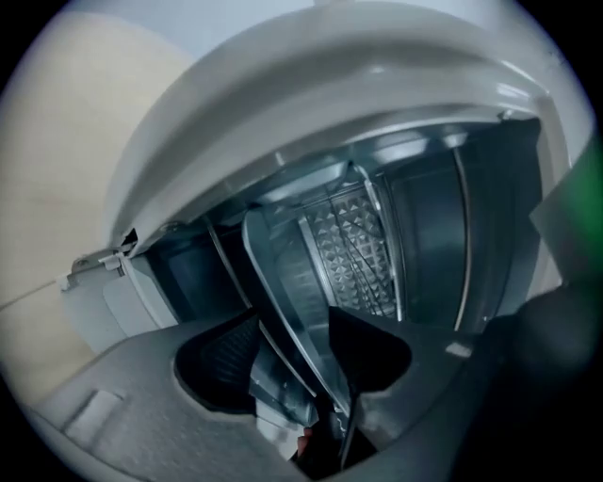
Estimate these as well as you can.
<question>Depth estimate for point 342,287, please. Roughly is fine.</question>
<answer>24 cm</answer>
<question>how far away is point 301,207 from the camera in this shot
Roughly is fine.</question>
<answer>27 cm</answer>
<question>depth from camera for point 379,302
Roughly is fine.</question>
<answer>28 cm</answer>
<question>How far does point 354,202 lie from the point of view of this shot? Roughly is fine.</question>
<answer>25 cm</answer>
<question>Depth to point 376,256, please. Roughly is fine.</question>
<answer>23 cm</answer>
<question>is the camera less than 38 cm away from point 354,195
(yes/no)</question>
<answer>yes</answer>
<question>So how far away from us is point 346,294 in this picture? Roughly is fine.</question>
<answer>24 cm</answer>
